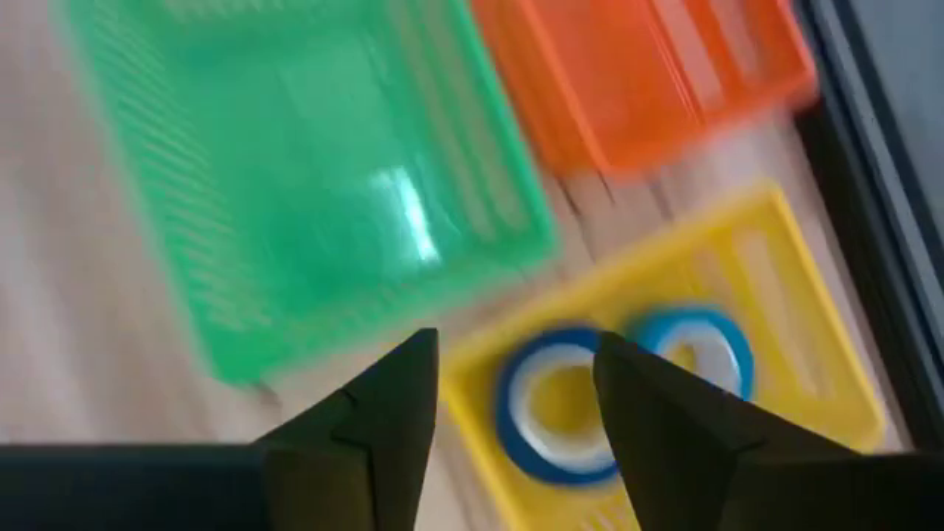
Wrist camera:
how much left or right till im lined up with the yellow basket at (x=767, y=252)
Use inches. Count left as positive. -4.4
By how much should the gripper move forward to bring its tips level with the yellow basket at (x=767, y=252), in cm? 9.4
